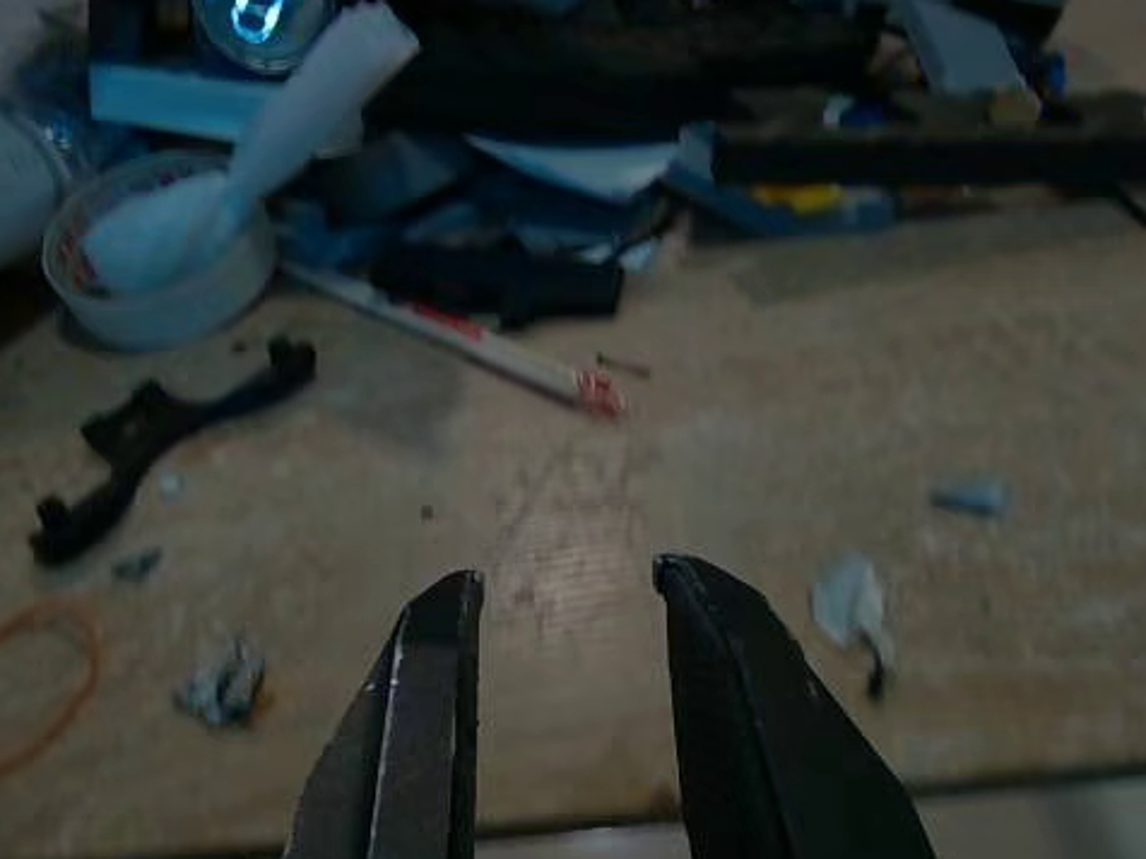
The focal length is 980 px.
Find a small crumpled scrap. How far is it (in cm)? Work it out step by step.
Location: (225, 679)
Opposite edges: (197, 720), (260, 657)
Size in the image = sqrt((260 - 197)^2 + (720 - 657)^2) = 89 px
True size ≈ 2.0 cm
Distance from the camera = focal length * true size / size in the image = 980 * 2.0 / 89 = 22.0 cm
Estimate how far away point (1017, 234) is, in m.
0.342
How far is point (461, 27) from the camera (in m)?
0.408
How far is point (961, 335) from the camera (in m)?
0.301
